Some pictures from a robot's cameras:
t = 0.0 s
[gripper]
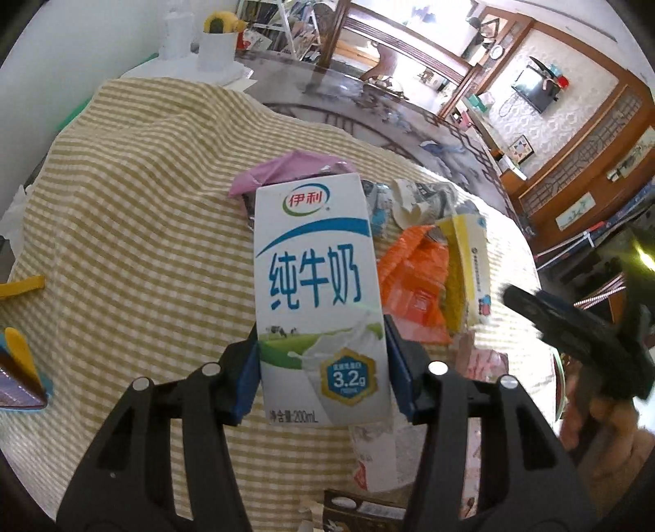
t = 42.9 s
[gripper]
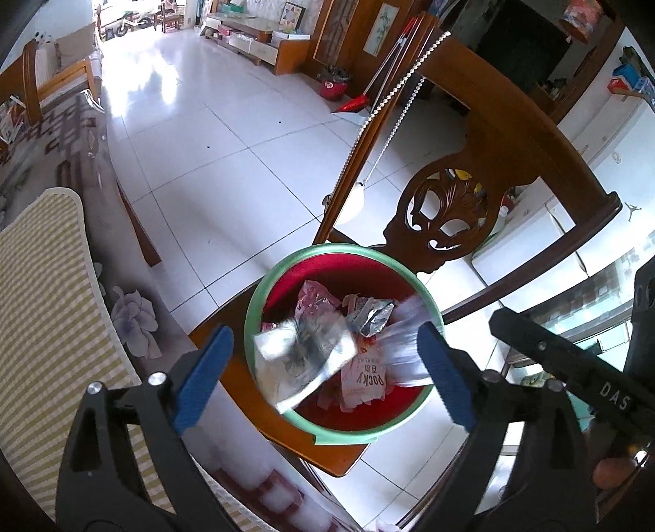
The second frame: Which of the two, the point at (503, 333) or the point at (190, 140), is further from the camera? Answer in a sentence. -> Of the point at (503, 333) and the point at (190, 140), the more distant from the viewpoint is the point at (190, 140).
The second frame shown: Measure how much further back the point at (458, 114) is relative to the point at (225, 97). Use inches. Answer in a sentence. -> The point at (458, 114) sits deeper in the scene than the point at (225, 97), by 40.8 inches.
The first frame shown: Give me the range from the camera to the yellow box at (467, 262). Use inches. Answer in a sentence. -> The yellow box at (467, 262) is at a depth of 8.0 inches.
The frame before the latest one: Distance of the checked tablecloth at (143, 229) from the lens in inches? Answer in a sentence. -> The distance from the camera to the checked tablecloth at (143, 229) is 6.8 inches.
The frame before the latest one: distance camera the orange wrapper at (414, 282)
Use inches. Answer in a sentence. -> The orange wrapper at (414, 282) lies at roughly 7.6 inches from the camera.
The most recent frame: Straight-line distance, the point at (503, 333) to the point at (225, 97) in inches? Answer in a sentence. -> In the real scene, the point at (503, 333) and the point at (225, 97) are separated by 80.5 inches, point to point.
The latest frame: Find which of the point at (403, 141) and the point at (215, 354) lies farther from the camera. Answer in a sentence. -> Of the point at (403, 141) and the point at (215, 354), the more remote from the camera is the point at (403, 141).
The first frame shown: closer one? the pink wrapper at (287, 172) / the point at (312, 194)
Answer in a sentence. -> Between the pink wrapper at (287, 172) and the point at (312, 194), the one that comes first in depth is the point at (312, 194).
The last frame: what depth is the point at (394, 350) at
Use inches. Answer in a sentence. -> From where the picture was taken, the point at (394, 350) is about 12.5 inches away.
